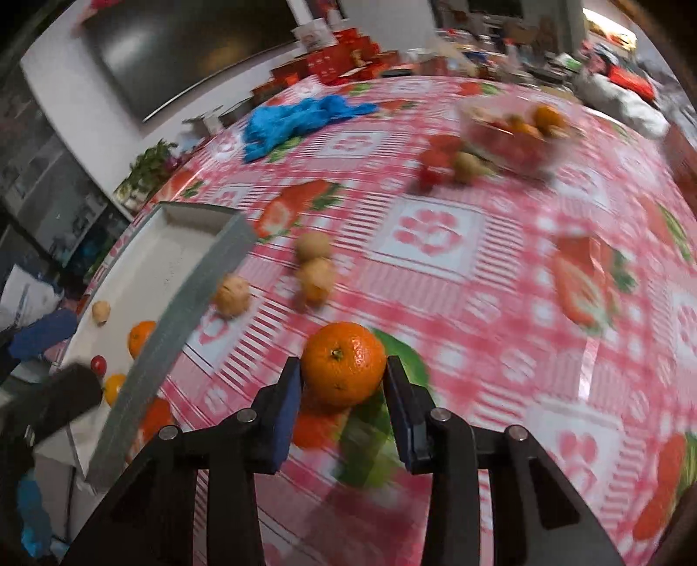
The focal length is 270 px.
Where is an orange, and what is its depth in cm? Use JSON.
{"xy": [342, 362], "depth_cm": 10.3}
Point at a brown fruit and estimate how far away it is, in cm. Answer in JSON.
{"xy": [231, 299], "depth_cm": 17.2}
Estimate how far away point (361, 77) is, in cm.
169.1
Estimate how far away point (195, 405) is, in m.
0.16
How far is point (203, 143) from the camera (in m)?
1.41
